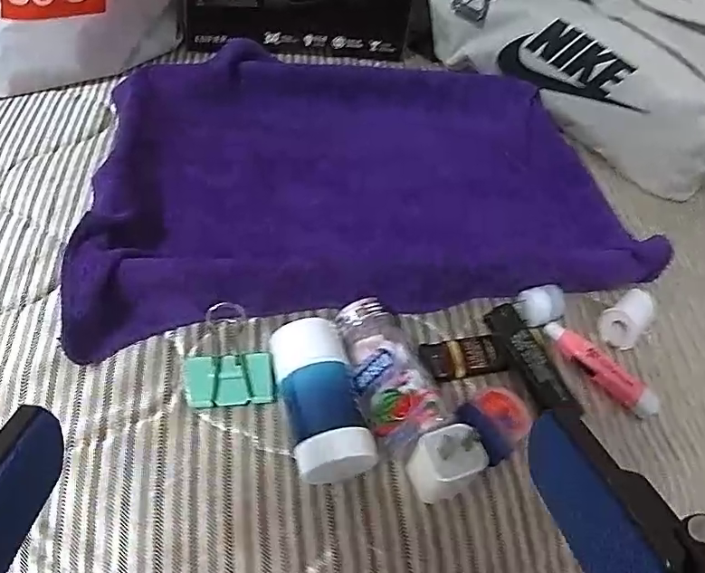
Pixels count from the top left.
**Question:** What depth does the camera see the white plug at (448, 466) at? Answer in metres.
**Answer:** approx. 0.241 metres

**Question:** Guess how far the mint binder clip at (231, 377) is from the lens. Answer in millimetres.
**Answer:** approx. 272 millimetres

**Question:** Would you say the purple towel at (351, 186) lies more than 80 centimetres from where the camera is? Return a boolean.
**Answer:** false

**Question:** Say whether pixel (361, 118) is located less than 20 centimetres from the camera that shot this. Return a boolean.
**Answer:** false

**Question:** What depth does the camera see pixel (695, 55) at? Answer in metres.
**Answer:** approx. 0.365 metres

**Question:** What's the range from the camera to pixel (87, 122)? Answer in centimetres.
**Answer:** approx. 39.4 centimetres

